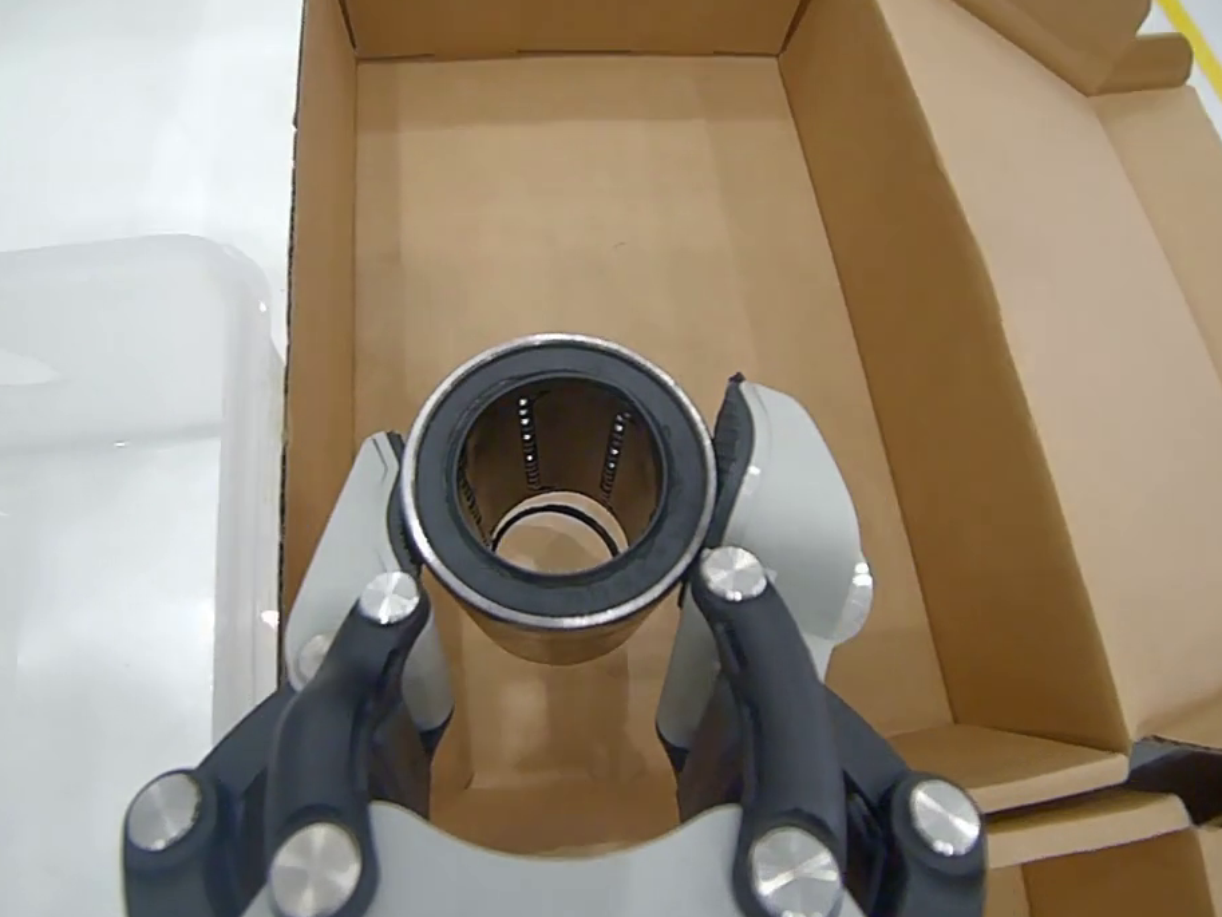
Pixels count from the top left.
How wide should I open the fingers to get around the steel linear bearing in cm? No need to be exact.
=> About 5 cm.
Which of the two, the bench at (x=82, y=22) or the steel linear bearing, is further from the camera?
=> The bench.
